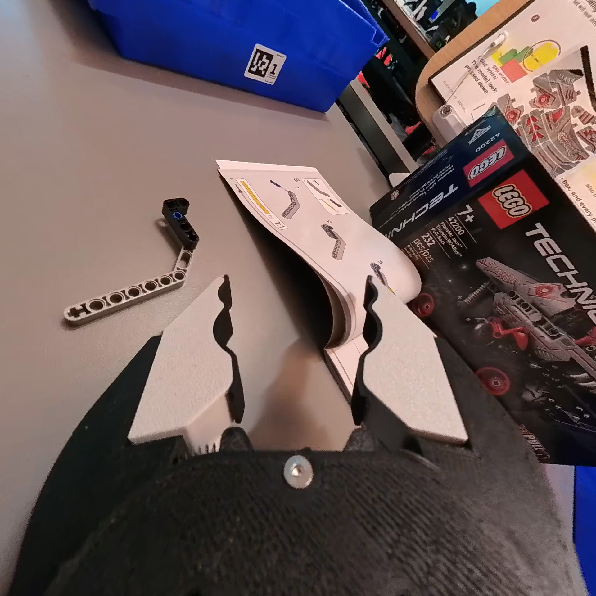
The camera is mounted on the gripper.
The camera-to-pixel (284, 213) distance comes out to 8.2 inches.
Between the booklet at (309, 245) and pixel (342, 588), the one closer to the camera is pixel (342, 588).
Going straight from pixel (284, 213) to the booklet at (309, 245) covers 1.8 inches.
